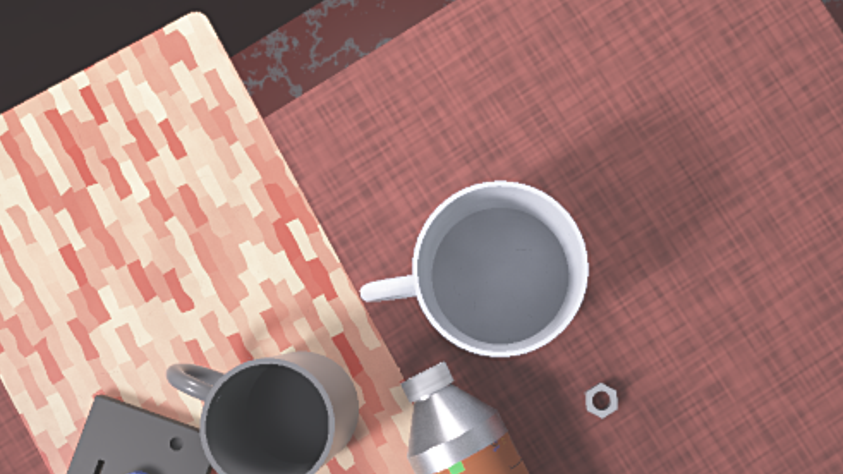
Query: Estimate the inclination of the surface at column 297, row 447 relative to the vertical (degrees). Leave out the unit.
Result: 90
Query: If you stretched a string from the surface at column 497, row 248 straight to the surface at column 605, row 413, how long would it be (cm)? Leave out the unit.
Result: 12.5
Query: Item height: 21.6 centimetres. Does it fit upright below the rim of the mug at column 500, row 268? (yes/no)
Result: no
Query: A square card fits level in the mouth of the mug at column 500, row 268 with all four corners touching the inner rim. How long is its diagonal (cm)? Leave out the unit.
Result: 8.9
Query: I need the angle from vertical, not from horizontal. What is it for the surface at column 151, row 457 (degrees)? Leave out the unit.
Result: 90
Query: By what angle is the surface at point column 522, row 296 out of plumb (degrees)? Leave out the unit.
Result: 90
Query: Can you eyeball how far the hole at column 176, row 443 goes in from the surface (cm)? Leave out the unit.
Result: 0.4
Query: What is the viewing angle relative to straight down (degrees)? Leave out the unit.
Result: 6
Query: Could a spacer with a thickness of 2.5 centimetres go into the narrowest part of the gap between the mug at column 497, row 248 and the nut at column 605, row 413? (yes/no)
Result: yes
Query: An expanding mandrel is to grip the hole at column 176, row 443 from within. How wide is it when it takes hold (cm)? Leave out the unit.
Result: 0.9
